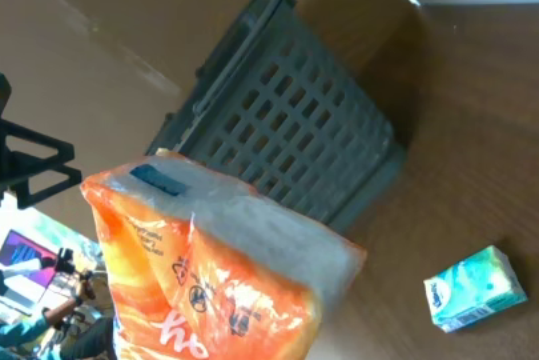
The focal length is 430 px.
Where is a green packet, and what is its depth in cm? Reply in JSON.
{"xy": [475, 290], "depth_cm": 37.5}
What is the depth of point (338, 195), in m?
0.615
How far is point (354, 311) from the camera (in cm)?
53.4
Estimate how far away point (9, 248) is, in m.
2.565
